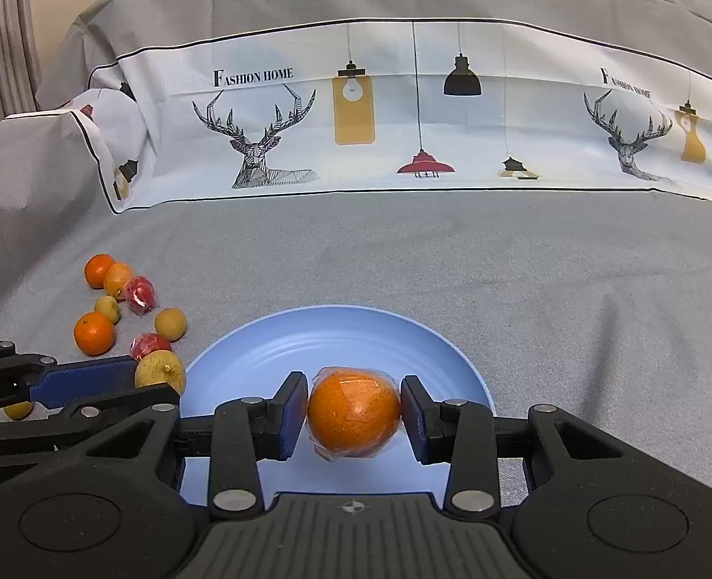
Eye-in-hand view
(1) Can you tell how far the spot at column 11, row 360 is from the camera?
a: 22.9 cm b: 12.2 cm c: 6.5 cm d: 3.5 cm
Solution: b
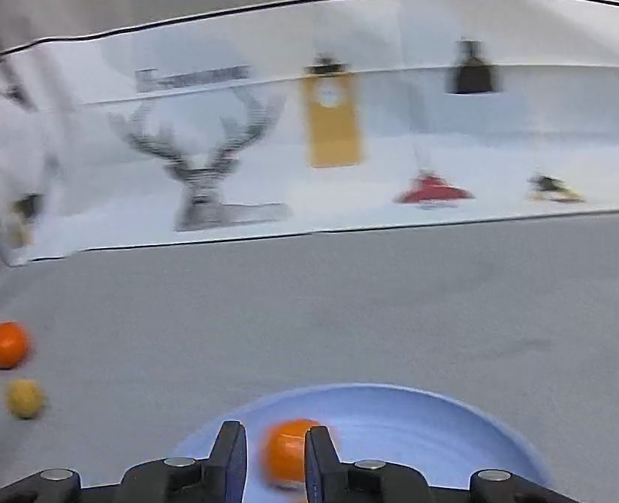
(2) Can you tell how far the spot at column 206, row 198 is from the camera?
a: 44.4 cm b: 31.1 cm c: 63.5 cm
Solution: c
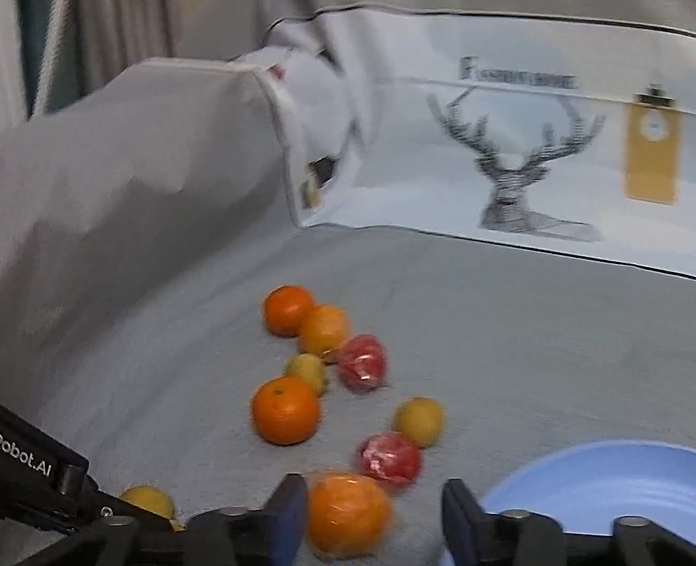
(3) Can you tell how far the spot at column 164, row 473 is from the camera?
a: 27.0 cm b: 13.0 cm
Solution: a
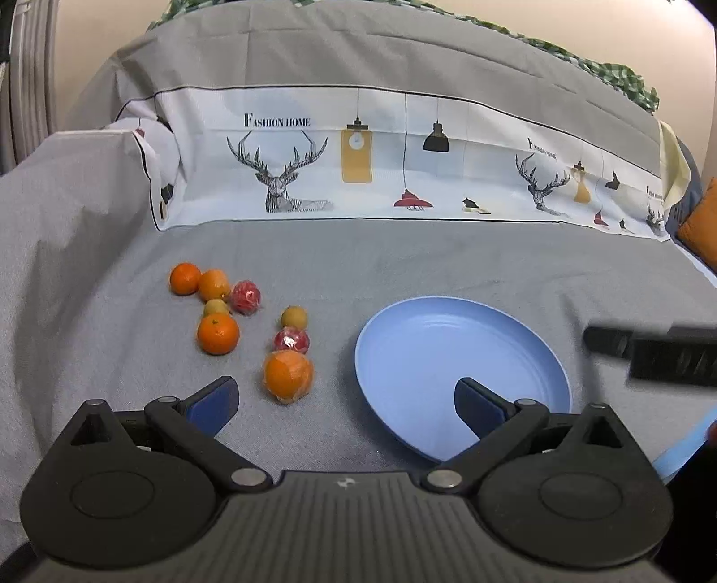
(4) Can you tell how far the spot at column 89, row 397 is from the camera?
a: 21.4 cm b: 6.7 cm c: 12.0 cm d: 38.1 cm
Solution: a
